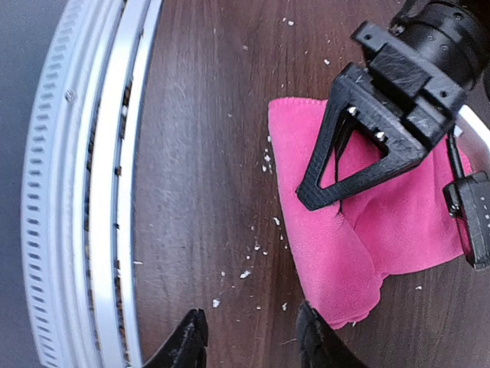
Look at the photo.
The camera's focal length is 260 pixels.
the pink towel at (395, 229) camera range (centimeters)	17.0
the pink towel L/R of the gripper	right
